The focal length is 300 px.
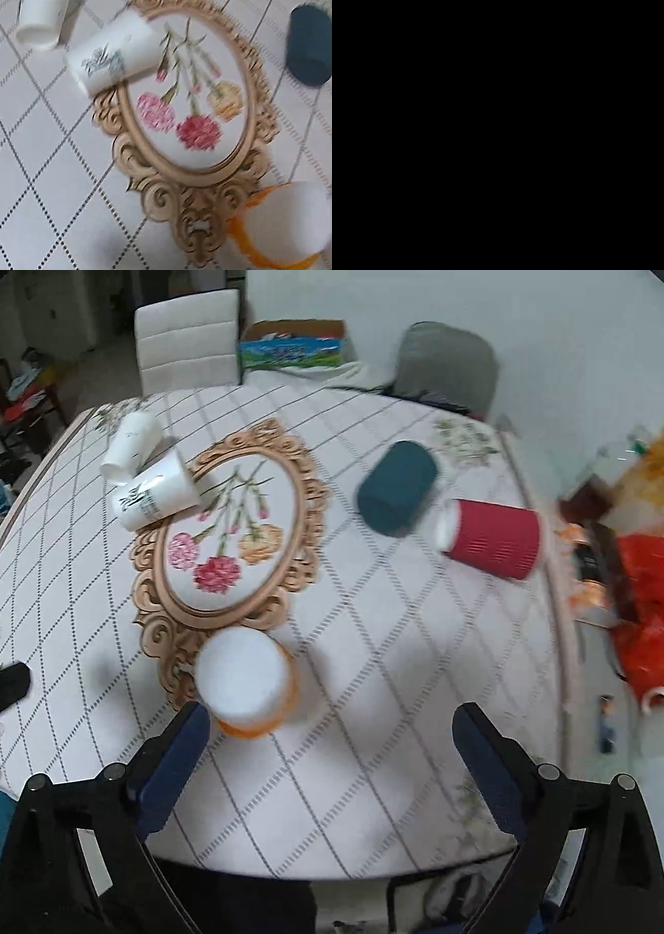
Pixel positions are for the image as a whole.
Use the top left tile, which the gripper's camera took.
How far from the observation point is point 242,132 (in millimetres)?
336

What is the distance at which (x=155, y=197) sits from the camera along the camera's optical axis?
0.951 feet

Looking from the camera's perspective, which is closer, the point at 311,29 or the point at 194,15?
the point at 311,29

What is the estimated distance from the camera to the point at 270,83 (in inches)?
14.75

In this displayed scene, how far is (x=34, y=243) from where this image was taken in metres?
0.25

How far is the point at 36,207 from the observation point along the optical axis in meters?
0.27

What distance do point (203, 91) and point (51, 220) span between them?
0.721 feet

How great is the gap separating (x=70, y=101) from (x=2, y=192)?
12.4 centimetres

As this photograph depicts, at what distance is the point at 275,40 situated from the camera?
0.41 metres

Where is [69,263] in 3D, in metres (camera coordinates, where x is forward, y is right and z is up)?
(0.249, -0.087, -0.118)

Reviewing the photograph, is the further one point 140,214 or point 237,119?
point 237,119

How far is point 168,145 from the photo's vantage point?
1.035 feet

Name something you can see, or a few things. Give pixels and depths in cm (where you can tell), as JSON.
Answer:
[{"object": "table", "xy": [6, 167], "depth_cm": 28.0}, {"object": "orange cup", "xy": [286, 229]}, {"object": "dark teal cup", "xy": [309, 45], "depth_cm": 34.4}]

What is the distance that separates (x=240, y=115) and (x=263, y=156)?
5.4 centimetres

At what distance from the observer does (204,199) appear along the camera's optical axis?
0.30m

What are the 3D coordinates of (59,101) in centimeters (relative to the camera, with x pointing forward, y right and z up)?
(32.1, -11.7, 3.9)

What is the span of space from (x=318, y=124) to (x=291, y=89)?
57 millimetres

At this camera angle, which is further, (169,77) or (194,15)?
(194,15)
